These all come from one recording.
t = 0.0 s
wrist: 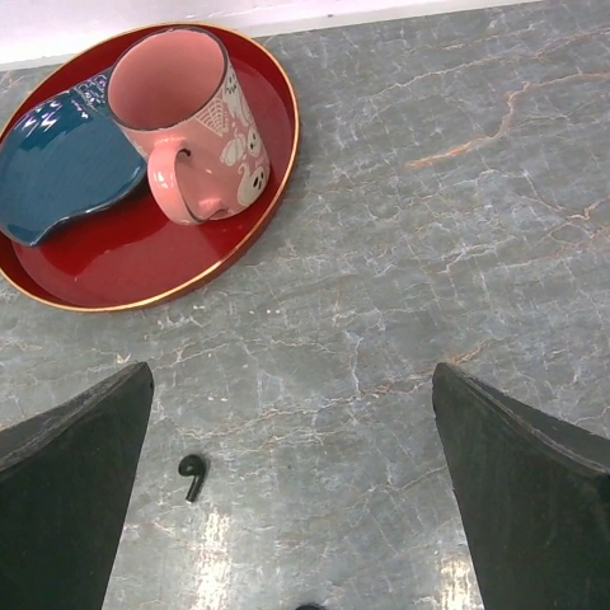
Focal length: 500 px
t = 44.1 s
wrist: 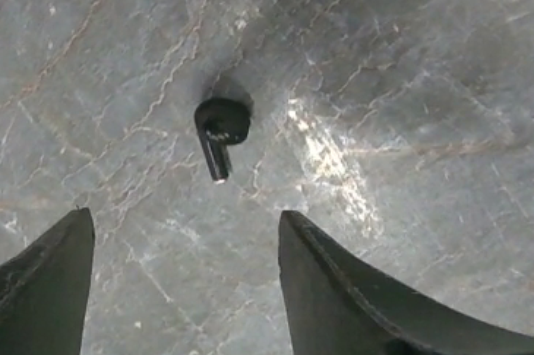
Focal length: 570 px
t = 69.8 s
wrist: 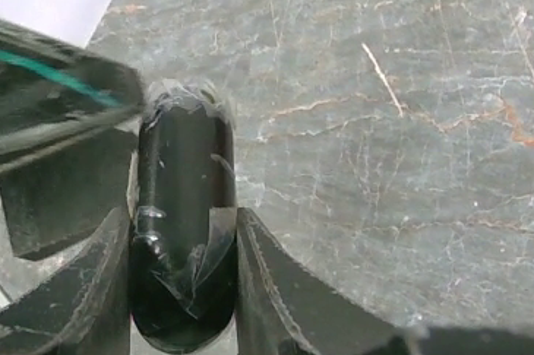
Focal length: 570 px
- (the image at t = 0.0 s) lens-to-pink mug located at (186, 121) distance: 11.9 inches
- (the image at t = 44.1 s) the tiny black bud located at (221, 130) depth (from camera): 7.1 inches
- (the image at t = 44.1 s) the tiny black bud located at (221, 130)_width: 0.6 inches
